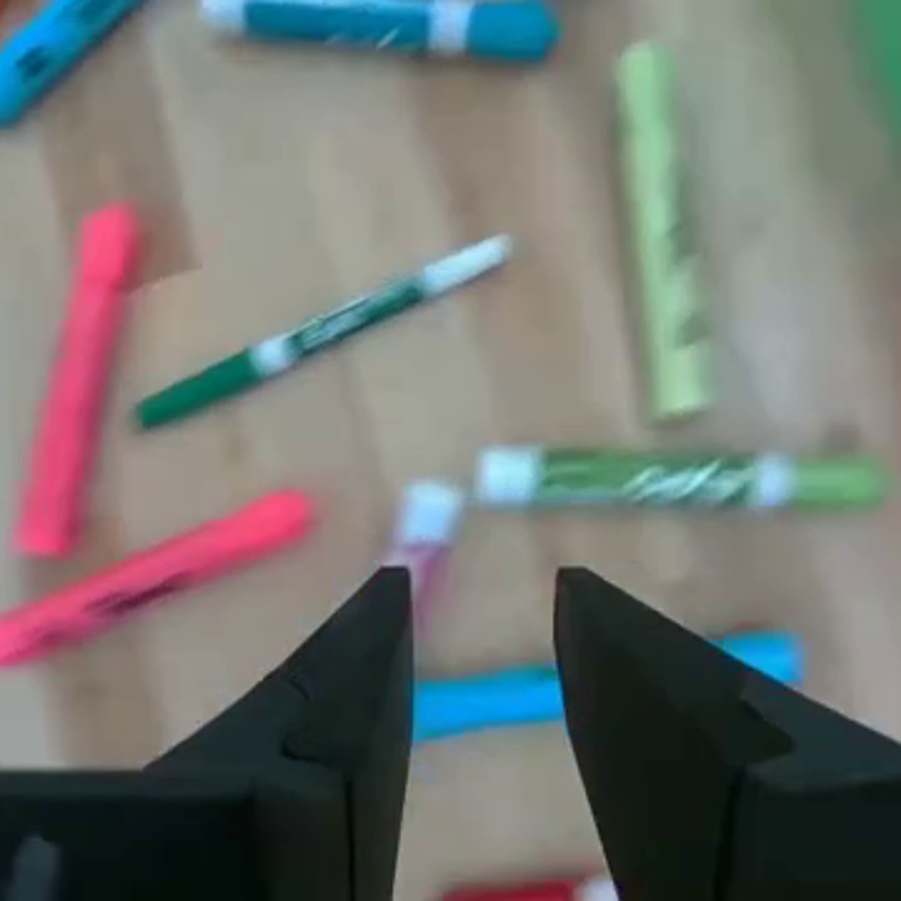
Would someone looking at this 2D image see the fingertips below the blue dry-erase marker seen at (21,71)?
Yes.
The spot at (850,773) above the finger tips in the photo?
No.
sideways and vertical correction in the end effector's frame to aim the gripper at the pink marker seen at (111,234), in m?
left: 0.112 / up: 0.029
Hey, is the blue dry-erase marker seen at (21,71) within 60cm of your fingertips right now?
Yes.
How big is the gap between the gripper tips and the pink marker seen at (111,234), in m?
0.222
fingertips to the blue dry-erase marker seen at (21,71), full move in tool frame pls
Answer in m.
left: 0.147 / up: 0.083 / forward: 0.219
